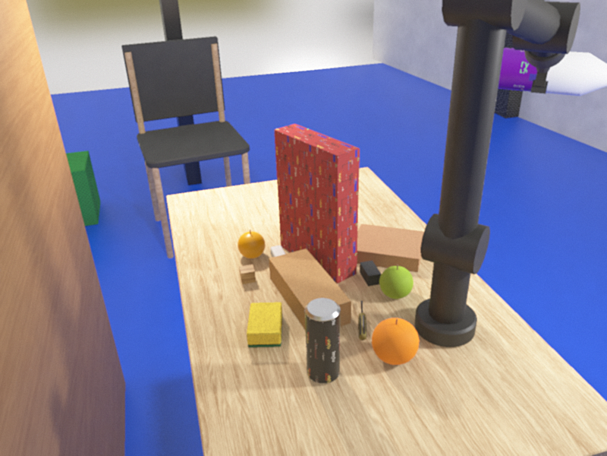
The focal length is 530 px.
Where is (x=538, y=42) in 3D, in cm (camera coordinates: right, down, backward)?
(38.0, -30.1, -86.7)

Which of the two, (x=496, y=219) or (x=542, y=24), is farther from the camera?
(x=496, y=219)

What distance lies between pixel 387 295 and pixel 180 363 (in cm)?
102.8

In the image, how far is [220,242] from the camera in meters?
1.237

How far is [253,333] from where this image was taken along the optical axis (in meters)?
0.907

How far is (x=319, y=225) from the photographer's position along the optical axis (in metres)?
1.059

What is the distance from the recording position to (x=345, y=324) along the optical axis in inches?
38.03

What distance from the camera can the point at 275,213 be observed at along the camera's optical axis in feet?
4.432

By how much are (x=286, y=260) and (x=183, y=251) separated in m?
0.273

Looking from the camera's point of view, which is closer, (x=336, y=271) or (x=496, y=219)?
(x=336, y=271)

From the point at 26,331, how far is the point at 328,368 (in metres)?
0.457

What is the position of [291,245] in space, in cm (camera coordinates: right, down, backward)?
(-2.6, 3.7, -117.0)

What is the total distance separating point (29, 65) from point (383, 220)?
2.784 feet

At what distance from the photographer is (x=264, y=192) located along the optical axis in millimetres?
1462

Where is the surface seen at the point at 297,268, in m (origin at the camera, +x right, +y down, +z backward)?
(-0.011, 0.079, -1.040)

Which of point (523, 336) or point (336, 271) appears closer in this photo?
point (523, 336)

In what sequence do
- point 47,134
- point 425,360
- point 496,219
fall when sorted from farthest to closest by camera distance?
point 496,219 → point 47,134 → point 425,360

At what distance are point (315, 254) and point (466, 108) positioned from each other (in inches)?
18.91

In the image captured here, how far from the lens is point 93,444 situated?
1.124 meters

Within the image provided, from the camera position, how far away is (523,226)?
2549mm

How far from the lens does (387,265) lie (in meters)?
1.120

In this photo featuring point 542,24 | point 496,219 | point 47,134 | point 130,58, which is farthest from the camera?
point 496,219

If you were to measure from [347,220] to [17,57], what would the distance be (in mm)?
699
